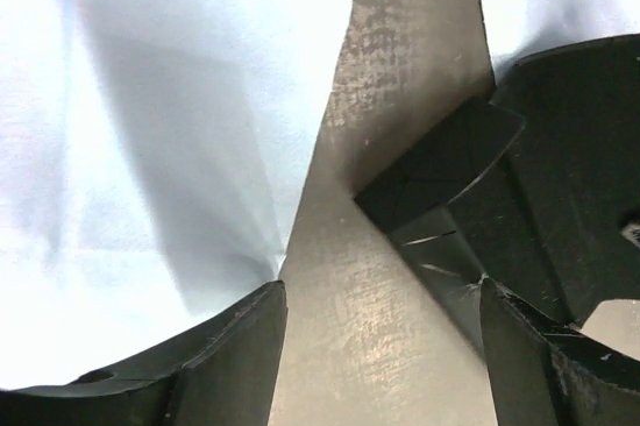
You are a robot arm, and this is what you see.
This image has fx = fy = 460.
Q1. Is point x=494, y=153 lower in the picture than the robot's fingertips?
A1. no

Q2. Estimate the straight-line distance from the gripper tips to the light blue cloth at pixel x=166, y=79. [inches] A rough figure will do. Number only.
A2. 3

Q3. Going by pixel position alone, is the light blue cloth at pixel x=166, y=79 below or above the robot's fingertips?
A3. above

